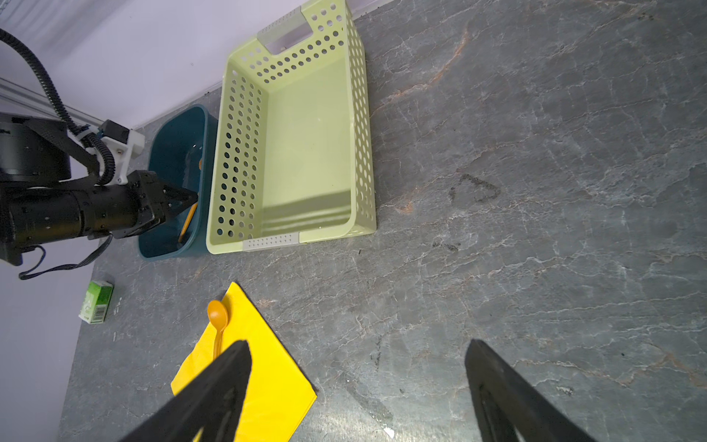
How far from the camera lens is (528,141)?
25.7 centimetres

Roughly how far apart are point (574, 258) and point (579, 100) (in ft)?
0.479

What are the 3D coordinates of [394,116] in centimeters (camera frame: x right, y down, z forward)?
(4.9, -12.0, 32.9)

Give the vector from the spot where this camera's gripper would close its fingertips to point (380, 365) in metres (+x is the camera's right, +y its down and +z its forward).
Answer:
(0.027, 0.107, 0.179)

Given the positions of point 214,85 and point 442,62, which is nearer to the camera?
point 442,62

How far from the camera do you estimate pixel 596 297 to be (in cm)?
21.1

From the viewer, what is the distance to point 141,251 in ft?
1.339

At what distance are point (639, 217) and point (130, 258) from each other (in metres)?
0.817

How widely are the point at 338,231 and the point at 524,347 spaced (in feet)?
0.639

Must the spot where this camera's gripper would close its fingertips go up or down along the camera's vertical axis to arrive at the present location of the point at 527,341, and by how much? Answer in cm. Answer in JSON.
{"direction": "down", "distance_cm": 5.9}

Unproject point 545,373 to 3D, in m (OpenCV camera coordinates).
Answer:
(0.163, 0.130, 0.215)

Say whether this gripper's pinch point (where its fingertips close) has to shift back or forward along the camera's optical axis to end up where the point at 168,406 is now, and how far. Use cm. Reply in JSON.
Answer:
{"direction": "back", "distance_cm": 2.9}

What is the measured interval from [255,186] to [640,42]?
1.535 feet

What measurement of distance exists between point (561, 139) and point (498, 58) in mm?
116

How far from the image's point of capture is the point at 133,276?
0.525m

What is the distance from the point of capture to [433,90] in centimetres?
31.3

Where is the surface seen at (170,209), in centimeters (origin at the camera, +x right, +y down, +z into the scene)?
(-28.0, -0.4, 37.1)

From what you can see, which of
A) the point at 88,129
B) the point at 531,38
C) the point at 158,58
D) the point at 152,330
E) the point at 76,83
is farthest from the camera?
the point at 76,83

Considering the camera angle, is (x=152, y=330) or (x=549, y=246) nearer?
(x=549, y=246)

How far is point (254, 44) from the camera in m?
0.364

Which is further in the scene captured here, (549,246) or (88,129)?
(88,129)

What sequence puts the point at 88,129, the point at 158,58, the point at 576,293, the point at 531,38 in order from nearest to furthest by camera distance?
the point at 576,293
the point at 531,38
the point at 88,129
the point at 158,58

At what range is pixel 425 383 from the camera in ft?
0.825

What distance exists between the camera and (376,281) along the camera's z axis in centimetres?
29.5

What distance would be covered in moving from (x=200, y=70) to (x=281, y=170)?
1.148ft

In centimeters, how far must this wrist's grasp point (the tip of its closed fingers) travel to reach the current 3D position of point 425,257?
19.8

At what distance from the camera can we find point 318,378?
0.301 metres
